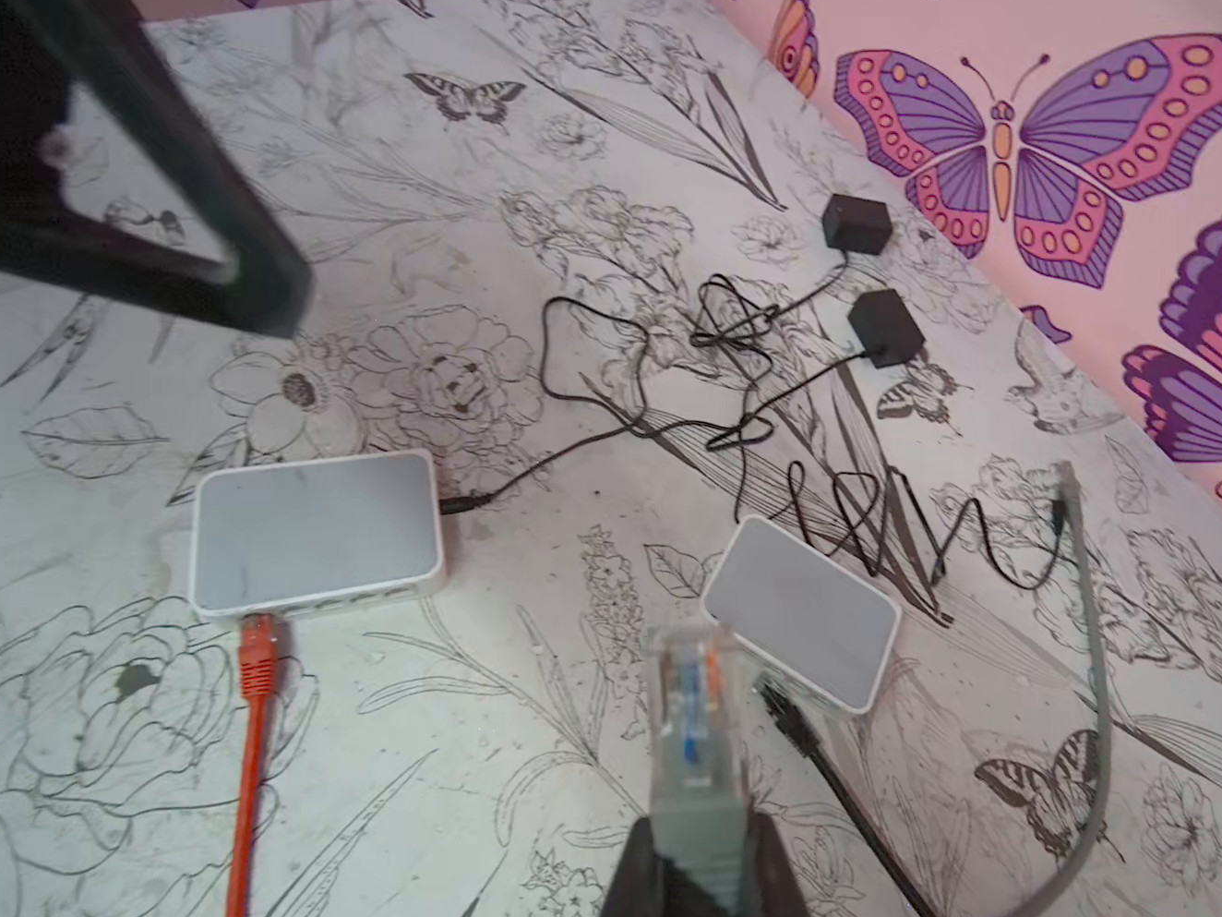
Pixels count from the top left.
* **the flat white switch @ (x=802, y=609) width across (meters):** 0.07
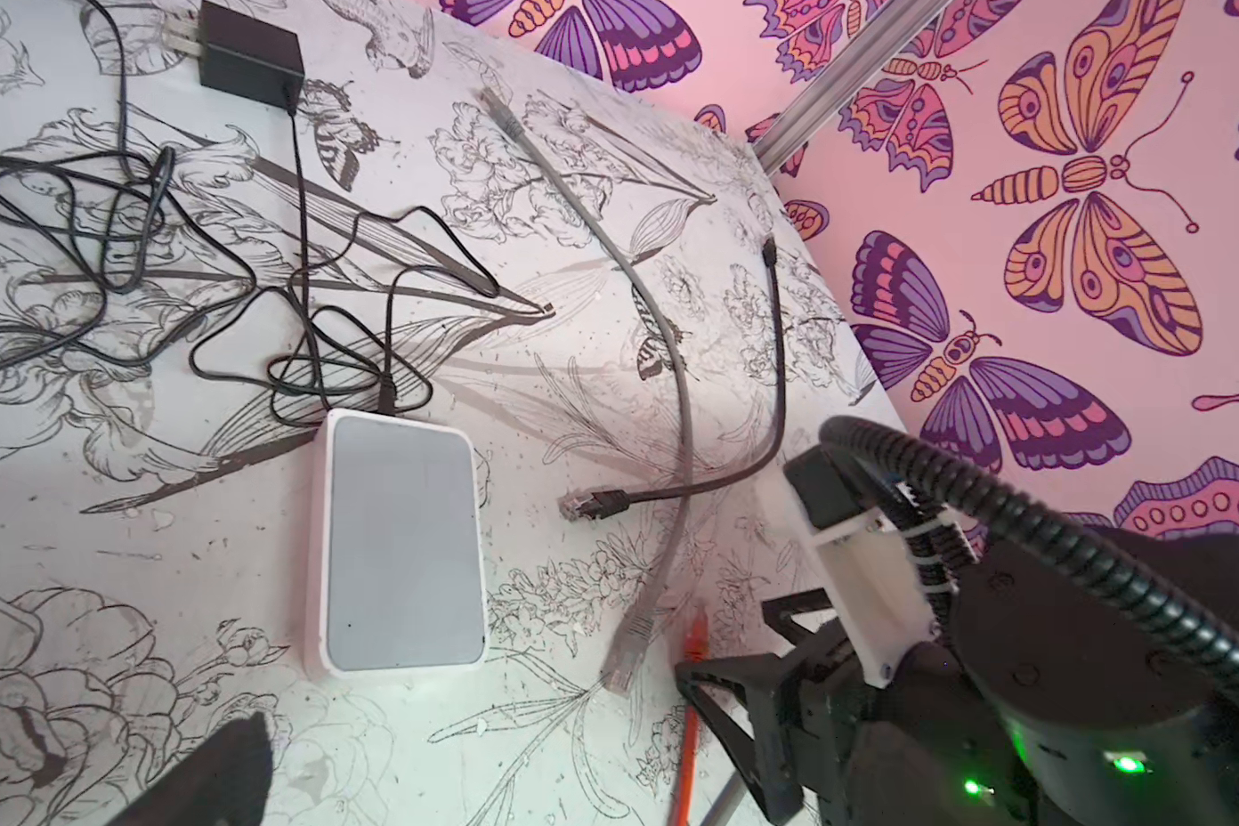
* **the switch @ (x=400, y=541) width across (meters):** 0.07
